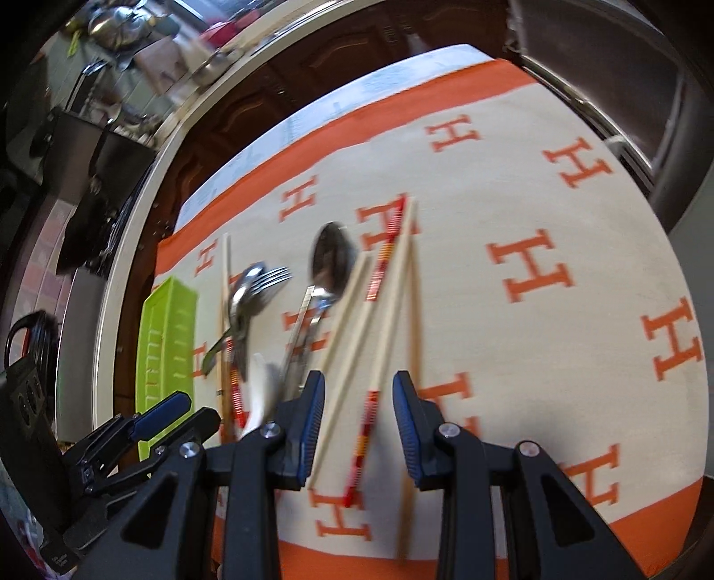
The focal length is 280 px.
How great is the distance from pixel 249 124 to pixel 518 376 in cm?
95.2

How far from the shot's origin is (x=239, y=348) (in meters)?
0.240

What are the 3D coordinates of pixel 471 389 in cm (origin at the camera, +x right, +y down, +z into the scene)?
(6.8, 4.9, 14.9)

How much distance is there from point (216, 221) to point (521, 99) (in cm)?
43.1

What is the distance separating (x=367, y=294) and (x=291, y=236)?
11.3 centimetres

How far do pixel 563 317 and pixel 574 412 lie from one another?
58mm

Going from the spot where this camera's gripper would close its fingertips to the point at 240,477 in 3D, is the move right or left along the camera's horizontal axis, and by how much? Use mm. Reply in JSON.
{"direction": "left", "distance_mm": 31}

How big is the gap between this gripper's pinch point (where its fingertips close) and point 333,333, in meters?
0.078

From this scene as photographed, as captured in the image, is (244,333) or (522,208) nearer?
(522,208)

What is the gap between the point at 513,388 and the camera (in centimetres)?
13.7

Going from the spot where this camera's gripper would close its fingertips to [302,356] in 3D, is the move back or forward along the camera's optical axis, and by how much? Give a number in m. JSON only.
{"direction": "forward", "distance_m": 0.083}

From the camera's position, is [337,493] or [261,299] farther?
[261,299]

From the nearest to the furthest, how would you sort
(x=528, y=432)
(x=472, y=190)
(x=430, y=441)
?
(x=430, y=441) → (x=528, y=432) → (x=472, y=190)

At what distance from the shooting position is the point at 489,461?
68 mm

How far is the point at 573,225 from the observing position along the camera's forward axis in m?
0.138

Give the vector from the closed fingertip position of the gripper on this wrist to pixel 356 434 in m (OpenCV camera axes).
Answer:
(-0.002, 0.051, 0.044)

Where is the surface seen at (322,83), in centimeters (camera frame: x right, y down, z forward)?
(-10.5, -66.5, 60.6)

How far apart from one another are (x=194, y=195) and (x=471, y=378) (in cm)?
62.2

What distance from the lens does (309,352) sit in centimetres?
21.0

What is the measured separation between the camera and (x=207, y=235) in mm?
364

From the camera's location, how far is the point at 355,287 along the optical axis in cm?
20.8

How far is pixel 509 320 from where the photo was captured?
0.489ft

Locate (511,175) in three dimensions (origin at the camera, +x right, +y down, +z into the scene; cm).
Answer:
(11.9, -10.3, 17.0)

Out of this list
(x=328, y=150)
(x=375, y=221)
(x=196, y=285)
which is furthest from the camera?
(x=196, y=285)

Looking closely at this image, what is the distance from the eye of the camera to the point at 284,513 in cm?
17.7

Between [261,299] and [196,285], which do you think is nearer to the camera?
[261,299]

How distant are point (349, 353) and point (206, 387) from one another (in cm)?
19.0
